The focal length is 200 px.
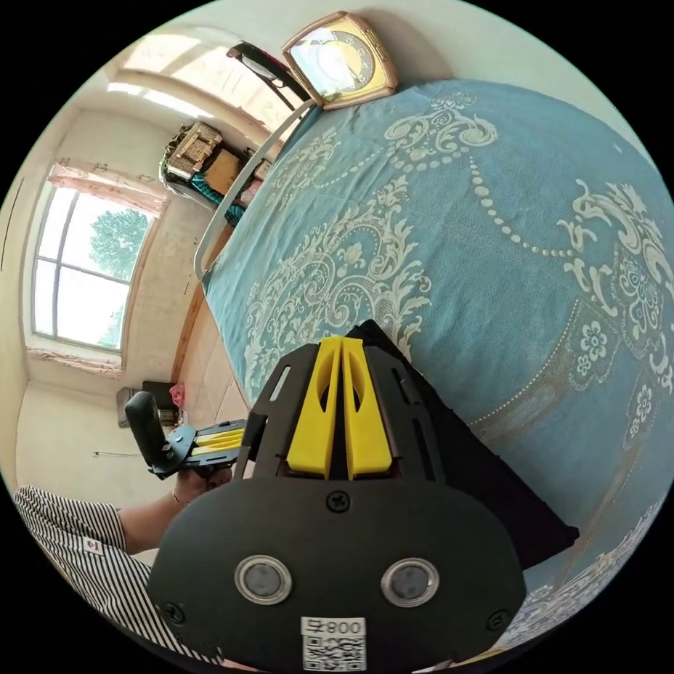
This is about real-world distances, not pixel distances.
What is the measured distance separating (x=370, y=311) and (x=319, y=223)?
0.919 ft

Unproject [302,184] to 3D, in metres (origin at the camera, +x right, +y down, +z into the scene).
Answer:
(-0.111, -0.487, 0.546)

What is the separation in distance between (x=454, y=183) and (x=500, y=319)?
0.253 m

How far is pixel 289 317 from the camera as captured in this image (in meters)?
0.438

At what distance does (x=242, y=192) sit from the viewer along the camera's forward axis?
6.107 feet

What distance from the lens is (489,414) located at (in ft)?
0.635

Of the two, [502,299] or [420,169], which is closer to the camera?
[502,299]

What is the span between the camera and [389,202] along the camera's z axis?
13.34 inches

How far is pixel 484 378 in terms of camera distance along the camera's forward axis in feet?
0.679

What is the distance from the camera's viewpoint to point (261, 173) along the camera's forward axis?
1.722 metres

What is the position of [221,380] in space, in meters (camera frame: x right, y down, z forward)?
(-1.333, 0.496, 2.109)

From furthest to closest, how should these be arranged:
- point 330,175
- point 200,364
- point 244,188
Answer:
point 200,364 > point 244,188 > point 330,175

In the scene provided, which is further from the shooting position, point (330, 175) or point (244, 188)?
point (244, 188)

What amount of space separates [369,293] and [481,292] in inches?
6.77

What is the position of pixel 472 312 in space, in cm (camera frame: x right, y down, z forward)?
(17.5, -3.3, 22.9)

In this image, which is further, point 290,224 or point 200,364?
point 200,364

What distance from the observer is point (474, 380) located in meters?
0.214

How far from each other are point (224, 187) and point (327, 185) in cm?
228.0

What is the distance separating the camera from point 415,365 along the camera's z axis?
26.5cm

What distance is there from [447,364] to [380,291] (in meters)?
0.152

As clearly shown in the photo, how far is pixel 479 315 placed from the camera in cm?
22.3

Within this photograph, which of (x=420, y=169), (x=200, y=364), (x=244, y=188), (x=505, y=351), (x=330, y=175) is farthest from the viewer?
(x=200, y=364)

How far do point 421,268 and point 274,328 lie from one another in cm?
33.5
